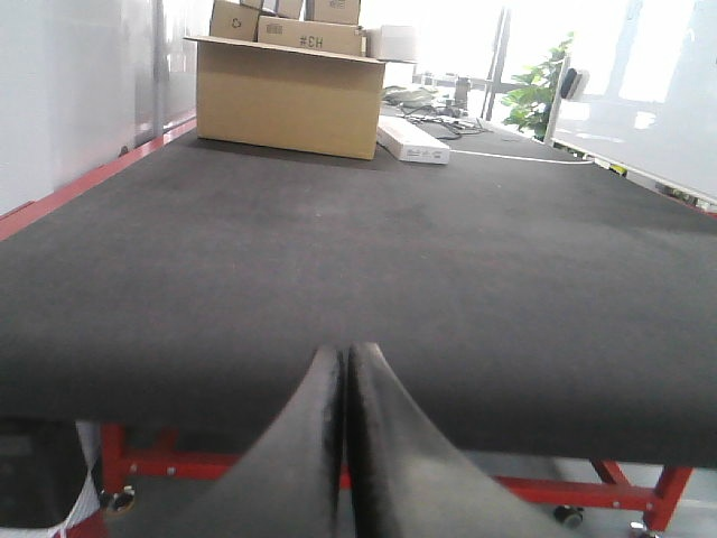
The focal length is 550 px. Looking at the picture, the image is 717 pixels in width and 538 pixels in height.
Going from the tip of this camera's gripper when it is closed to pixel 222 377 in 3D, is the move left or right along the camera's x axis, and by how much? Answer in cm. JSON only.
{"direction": "left", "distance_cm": 11.2}

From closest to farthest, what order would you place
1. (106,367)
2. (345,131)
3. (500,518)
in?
(500,518) → (106,367) → (345,131)

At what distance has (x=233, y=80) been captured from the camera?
1.354 metres

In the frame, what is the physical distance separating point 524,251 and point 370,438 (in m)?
0.816

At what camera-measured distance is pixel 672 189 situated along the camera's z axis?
4.890 feet

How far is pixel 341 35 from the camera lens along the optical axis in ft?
4.408

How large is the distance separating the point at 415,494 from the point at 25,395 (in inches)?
20.58

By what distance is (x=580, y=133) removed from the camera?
2.004 metres

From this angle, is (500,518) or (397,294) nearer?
(500,518)

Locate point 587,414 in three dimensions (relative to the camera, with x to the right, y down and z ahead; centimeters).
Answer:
(21.9, 15.5, 51.2)

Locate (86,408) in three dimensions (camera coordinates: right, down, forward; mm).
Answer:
(-231, 145, 493)

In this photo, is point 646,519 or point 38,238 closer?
point 38,238

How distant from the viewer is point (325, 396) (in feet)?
0.302

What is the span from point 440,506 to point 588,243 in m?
0.958

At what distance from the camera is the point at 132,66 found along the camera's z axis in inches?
49.53

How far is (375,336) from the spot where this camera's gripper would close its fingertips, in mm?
436

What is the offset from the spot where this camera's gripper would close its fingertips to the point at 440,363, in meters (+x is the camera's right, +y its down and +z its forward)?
(0.087, 0.083, 0.406)

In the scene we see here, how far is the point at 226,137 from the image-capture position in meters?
1.409

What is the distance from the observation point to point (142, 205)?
2.765 ft

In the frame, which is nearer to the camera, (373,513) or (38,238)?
(373,513)

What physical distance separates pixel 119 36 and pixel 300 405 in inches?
49.52

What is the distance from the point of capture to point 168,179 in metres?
1.003

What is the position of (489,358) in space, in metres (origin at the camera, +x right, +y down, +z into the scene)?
(0.137, 0.111, 0.543)

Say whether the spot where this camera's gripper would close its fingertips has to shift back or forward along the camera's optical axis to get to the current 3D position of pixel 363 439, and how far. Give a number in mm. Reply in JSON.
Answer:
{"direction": "back", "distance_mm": 33}

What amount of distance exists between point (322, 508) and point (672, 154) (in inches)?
66.40

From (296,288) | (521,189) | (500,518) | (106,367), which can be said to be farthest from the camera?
(521,189)

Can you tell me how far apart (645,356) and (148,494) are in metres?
1.156
